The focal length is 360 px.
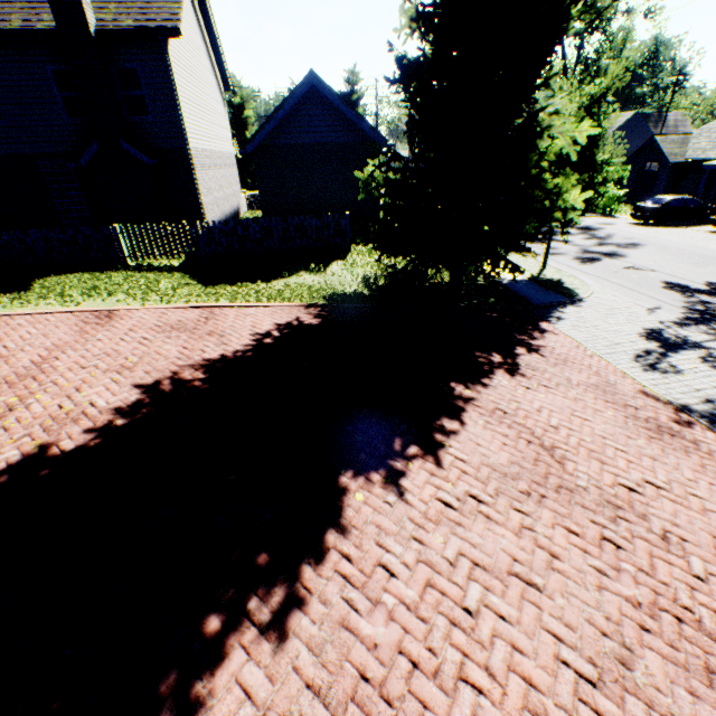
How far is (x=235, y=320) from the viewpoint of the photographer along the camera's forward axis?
29.4 ft

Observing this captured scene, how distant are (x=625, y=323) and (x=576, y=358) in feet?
9.87

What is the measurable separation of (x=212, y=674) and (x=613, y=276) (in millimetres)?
16718

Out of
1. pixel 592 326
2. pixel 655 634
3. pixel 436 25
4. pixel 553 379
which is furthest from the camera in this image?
pixel 592 326

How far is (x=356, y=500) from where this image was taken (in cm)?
433

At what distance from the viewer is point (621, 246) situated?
60.0ft

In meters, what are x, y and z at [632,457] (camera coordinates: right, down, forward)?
(4.19, 1.51, 5.46)

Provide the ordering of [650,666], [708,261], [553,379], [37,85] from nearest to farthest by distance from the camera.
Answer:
[650,666] < [553,379] < [37,85] < [708,261]

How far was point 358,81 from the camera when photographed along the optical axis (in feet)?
111

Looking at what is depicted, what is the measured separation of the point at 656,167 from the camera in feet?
116

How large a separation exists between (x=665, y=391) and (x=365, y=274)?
8.84m

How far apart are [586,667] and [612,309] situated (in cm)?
1075

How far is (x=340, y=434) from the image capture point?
5379 mm

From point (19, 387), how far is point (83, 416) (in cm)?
176

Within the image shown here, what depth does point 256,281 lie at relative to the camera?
11953 mm

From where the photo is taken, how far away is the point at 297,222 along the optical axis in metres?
12.9

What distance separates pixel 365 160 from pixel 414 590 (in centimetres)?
1555

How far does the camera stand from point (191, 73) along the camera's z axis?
594 inches

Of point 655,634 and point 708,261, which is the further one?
point 708,261

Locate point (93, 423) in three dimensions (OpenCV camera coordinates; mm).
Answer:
(-3903, 965, 5281)

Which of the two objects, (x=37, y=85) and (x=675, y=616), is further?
(x=37, y=85)

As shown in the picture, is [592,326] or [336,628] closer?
[336,628]

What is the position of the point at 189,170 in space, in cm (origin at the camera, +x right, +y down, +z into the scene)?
(-672, -748, 1429)
